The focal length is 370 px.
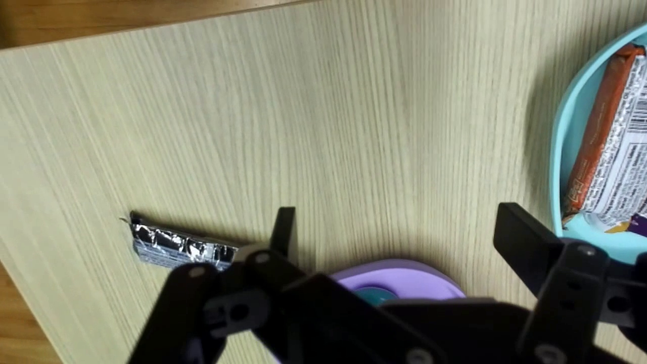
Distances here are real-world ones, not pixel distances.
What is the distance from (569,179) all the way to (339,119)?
0.531 ft

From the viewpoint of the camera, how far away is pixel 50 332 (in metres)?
0.412

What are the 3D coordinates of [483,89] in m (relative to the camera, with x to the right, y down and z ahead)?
(0.104, -0.059, 0.245)

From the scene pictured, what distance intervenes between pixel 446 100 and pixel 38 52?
300 mm

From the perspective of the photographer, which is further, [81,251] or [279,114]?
[81,251]

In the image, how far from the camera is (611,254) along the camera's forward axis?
0.916 feet

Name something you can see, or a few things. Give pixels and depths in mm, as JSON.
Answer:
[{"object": "candy bar", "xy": [177, 247], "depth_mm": 313}]

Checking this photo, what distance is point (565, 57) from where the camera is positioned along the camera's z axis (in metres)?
0.231

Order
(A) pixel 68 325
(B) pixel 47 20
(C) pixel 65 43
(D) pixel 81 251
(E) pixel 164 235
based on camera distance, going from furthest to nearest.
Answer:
1. (B) pixel 47 20
2. (A) pixel 68 325
3. (D) pixel 81 251
4. (E) pixel 164 235
5. (C) pixel 65 43

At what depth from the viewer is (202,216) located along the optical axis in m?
0.318

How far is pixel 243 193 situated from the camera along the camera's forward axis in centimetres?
30.4

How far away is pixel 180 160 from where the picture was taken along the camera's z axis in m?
0.298

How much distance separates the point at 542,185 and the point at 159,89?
0.953 feet

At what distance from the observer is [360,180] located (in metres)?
0.285

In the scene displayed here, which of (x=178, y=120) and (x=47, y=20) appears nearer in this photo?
(x=178, y=120)

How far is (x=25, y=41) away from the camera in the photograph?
3.447 feet

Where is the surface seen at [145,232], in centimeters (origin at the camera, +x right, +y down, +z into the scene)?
(-15.5, 4.7, 31.4)

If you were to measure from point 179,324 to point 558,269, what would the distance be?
95 millimetres
